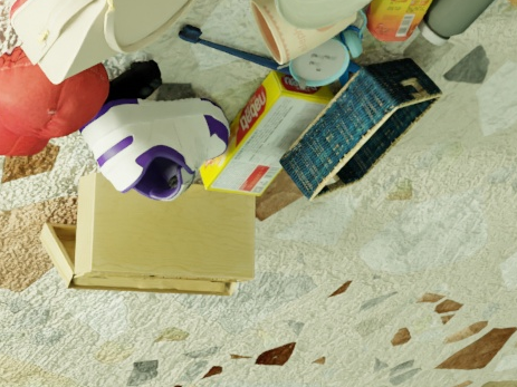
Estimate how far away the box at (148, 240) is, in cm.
136.3
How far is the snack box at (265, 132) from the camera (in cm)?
134.5
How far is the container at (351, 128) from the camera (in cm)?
132.8
